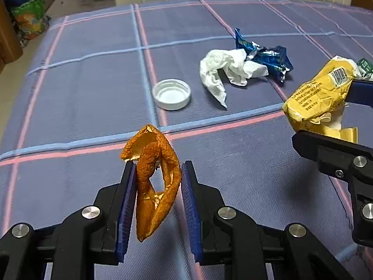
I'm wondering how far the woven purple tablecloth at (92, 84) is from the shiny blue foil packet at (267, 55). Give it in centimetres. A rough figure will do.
22 centimeters
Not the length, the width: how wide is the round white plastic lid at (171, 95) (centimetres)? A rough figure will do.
About 4 centimeters, judging by the image.
